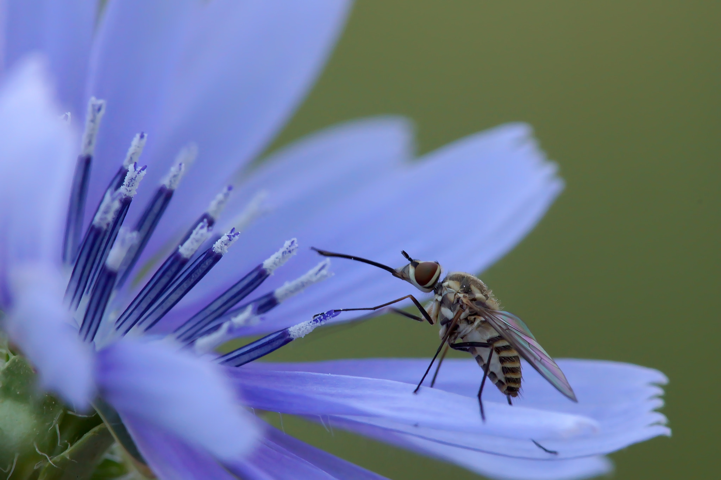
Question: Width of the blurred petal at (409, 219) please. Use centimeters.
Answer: Just about 0.5 cm.

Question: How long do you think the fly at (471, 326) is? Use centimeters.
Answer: I'd put the fly at (471, 326) at 1.1 cm.

